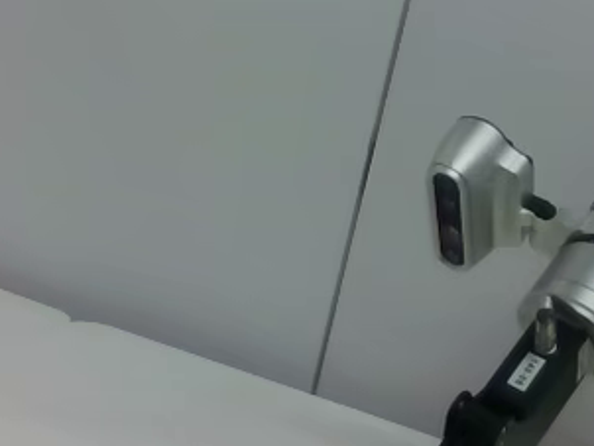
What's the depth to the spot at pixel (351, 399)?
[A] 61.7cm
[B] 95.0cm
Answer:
B
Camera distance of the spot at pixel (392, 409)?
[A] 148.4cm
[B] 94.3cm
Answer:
B
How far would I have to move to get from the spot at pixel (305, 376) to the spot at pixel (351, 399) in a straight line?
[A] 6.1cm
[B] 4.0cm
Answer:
B
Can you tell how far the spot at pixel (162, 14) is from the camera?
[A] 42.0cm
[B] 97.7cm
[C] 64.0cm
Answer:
B
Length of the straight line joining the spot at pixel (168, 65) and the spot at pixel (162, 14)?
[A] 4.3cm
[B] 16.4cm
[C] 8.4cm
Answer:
A
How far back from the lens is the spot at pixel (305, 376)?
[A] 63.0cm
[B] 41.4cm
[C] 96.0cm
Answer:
C
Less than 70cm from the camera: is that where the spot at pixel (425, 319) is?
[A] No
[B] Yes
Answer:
A
